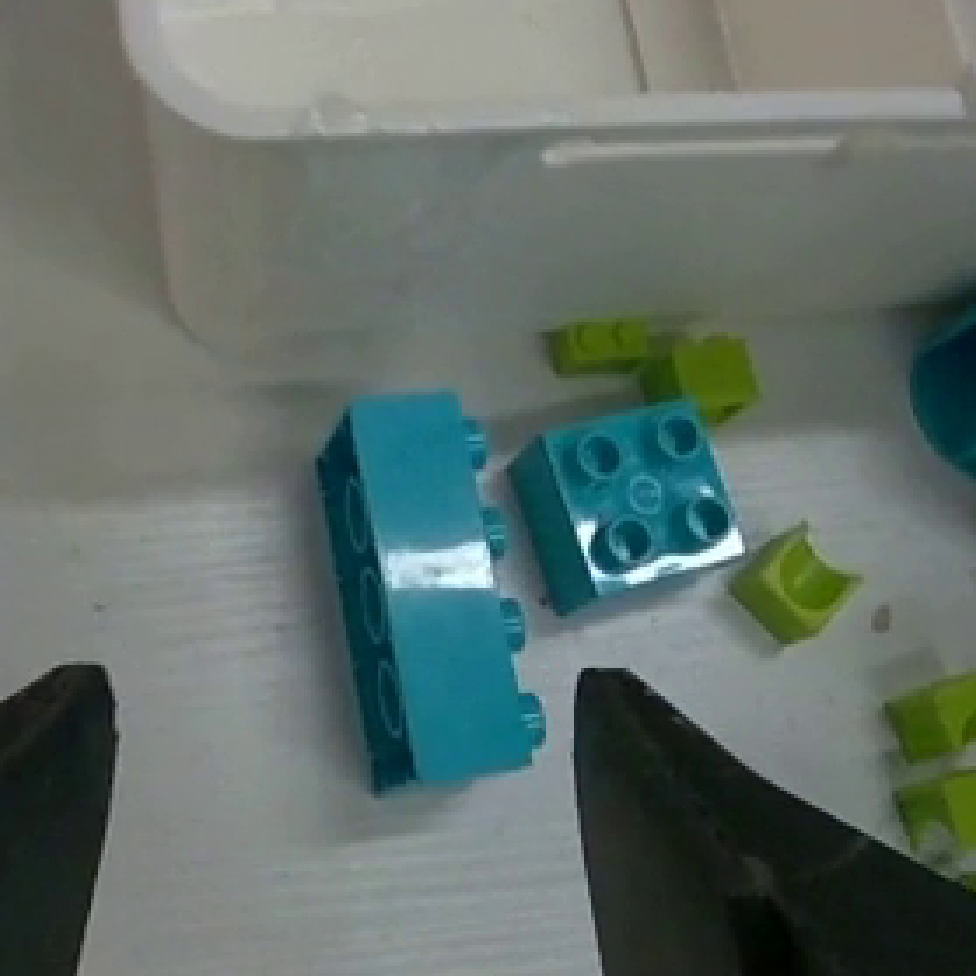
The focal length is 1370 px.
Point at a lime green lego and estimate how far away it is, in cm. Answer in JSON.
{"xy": [792, 589], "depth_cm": 25.8}
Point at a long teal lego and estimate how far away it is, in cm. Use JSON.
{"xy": [432, 634], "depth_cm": 21.8}
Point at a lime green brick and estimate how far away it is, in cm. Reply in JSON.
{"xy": [953, 711], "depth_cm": 25.3}
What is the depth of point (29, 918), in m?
0.116
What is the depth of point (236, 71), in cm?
26.7
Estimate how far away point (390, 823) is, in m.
0.240
